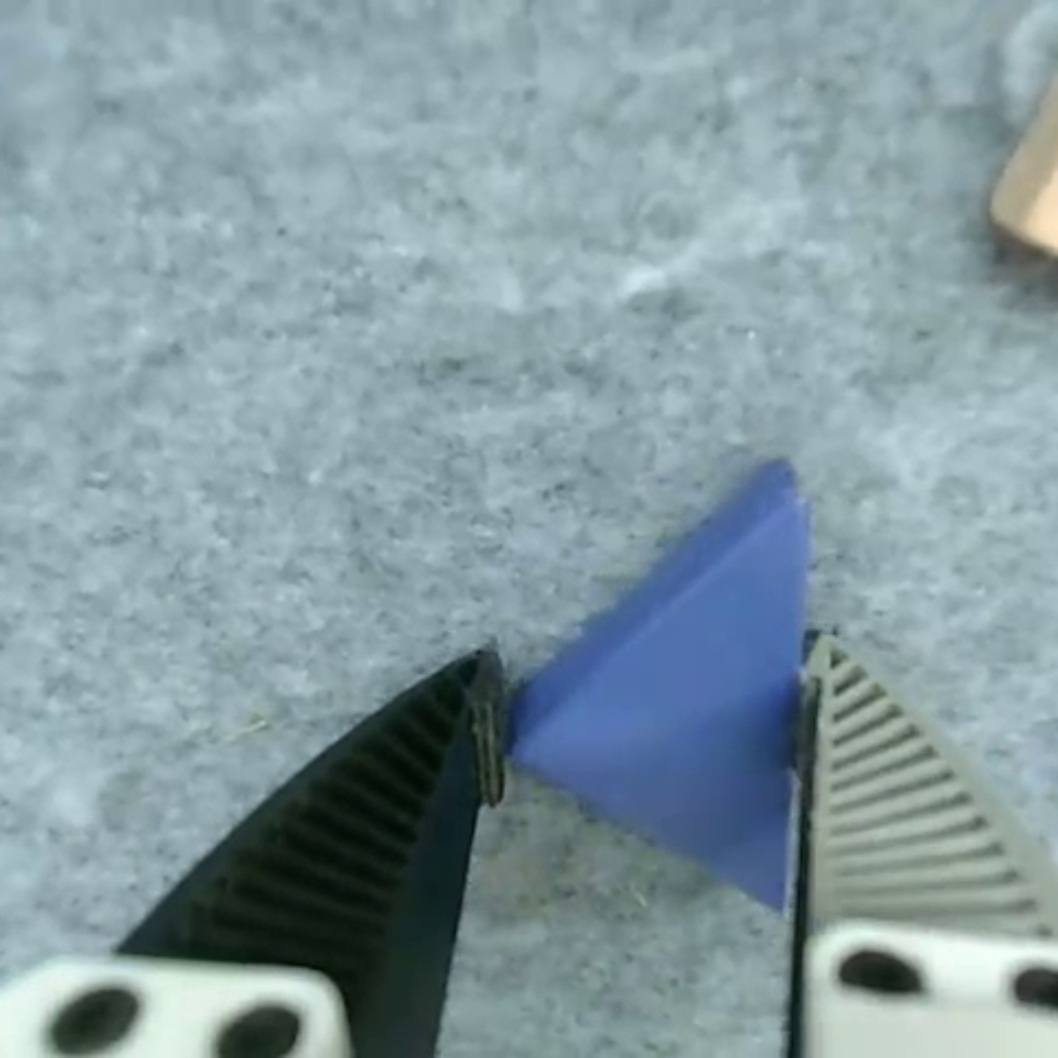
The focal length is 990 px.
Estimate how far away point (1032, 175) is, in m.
0.085
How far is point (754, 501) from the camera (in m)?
0.106
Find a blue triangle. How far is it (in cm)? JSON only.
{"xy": [664, 715], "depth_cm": 11.6}
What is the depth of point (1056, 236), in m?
0.085
